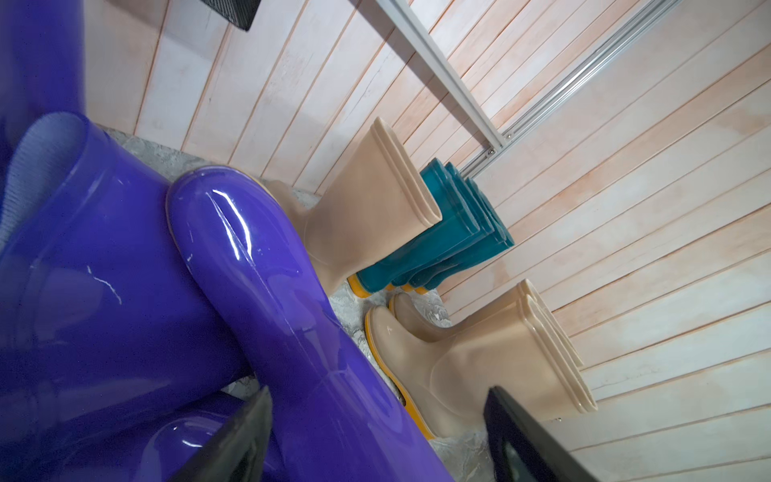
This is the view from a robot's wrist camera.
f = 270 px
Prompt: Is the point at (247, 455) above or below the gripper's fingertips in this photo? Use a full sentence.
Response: In the photo, the point at (247, 455) is below the gripper's fingertips.

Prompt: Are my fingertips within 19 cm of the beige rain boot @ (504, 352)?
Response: No.

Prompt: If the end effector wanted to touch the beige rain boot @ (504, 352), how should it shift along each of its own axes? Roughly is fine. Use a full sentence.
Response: Measured from the fingertips in the gripper frame, the beige rain boot @ (504, 352) lies 18 cm right, 22 cm down and 22 cm forward.

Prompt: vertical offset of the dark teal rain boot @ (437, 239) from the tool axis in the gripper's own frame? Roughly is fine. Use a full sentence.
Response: The TCP, moving up or down in the gripper's own frame to center on the dark teal rain boot @ (437, 239), needs to go 11 cm down.

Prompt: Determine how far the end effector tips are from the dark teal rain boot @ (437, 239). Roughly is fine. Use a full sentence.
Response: Right now, the dark teal rain boot @ (437, 239) is 39 cm from the gripper tips.

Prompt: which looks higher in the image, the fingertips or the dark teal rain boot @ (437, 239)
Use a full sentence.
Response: In the image, the dark teal rain boot @ (437, 239) appears higher than the fingertips.

